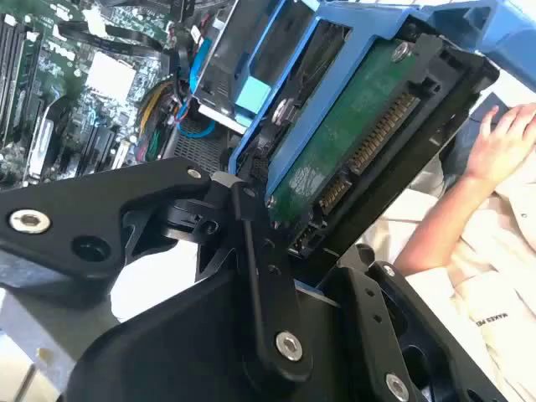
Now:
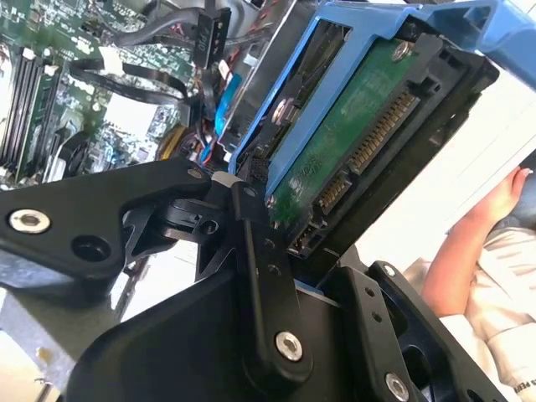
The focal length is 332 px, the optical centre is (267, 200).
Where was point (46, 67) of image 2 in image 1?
[28, 33]
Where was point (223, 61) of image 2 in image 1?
[194, 27]
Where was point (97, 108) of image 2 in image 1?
[78, 74]
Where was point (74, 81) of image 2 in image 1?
[55, 48]
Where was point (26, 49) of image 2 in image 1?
[7, 16]
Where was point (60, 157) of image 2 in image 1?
[48, 117]
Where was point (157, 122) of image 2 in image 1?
[136, 87]
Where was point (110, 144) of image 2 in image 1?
[93, 108]
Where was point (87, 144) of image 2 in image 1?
[71, 108]
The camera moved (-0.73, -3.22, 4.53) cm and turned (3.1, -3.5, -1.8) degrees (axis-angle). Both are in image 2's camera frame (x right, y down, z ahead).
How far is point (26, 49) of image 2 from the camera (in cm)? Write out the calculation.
Match in image 1: (7, 16)
Lens distortion: small
Corrected for the turn = (7, 16) rotated by (-3.1, 3.5, 1.8) degrees = (50, 39)
Disparity in x = 50 - 26 = 24 px
Pixels from centre = 50 - 267 = -217 px
Depth = (focal length * move right - pixels from centre * move ahead) / disparity = (332 * (-0.73) - (-217) * 4.53) / 24 = (-242.36 - (-983.01)) / 24 = 740.65 / 24 = 30.9 cm
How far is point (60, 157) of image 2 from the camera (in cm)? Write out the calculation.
Match in image 1: (48, 117)
Lens distortion: small
Corrected for the turn = (48, 117) rotated by (-3.1, 3.5, 1.8) degrees = (81, 132)
Disparity in y = 132 - 157 = -25 px
Pixels from centre = 132 - 200 = -68 px
Depth = (focal length * move down - pixels from centre * move ahead) / disparity = (332 * (-3.22) - (-68) * 4.53) / (-25) = (-1069.04 - (-308.04)) / (-25) = -761 / (-25) = 30.4 cm
